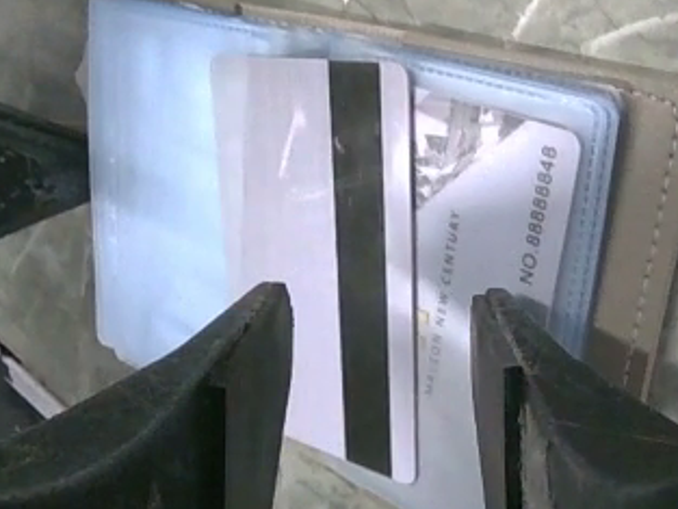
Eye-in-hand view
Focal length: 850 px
How far is the spot at pixel (18, 44) from where the picture was taken? (Unit: centimeters) Digits only.
Answer:
25.8
Find the distance between the spot at pixel (512, 304) and the spot at pixel (455, 204). (Unit: centimeters) Digits only.
Answer:
2.6
For this image, determine the depth of the spot at pixel (211, 341). (Unit: centimeters) Digits only.
Answer:
11.9
What distance is there between the spot at pixel (18, 44) and the spot at pixel (507, 76)? (Unit: centimeters) Digits only.
Answer:
17.3
Range to the spot at pixel (432, 354)? (Unit: centimeters) Digits only.
Answer:
16.4
Estimate, in the real 3D scene, the distance from the spot at pixel (211, 341) to the spot at pixel (516, 256). (Unit: centimeters) Digits only.
Answer:
5.6
